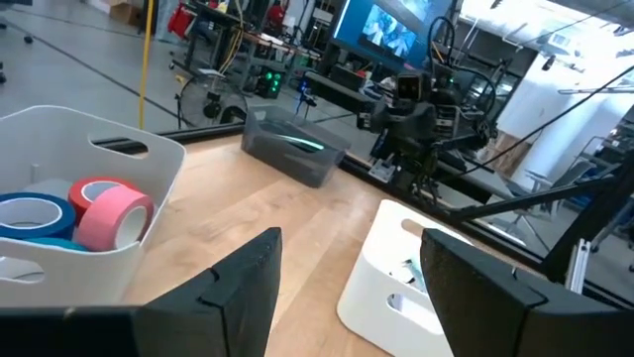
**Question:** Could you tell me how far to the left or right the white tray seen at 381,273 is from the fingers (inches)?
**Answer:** Probably 1.8 inches right.

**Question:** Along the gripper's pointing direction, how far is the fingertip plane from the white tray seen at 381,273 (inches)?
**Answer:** 5.7 inches ahead.

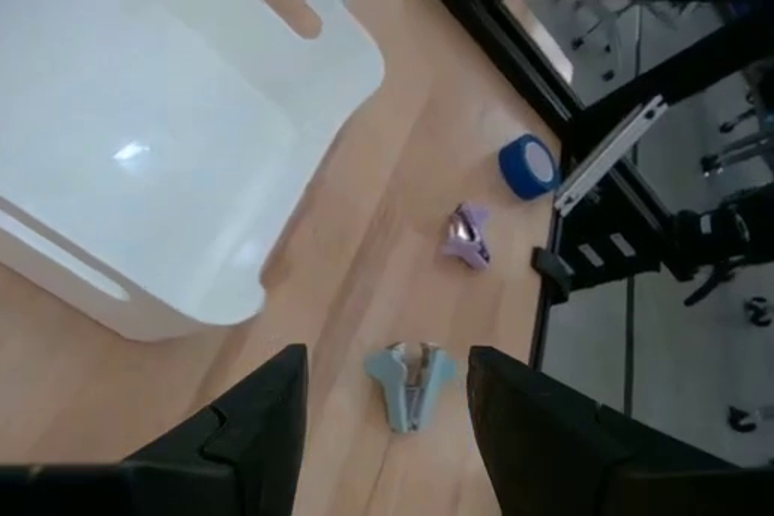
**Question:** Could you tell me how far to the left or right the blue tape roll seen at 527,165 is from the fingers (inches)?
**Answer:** Probably 6.5 inches right.

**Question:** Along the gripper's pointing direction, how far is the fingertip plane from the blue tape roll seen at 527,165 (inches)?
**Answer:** 14.6 inches ahead.

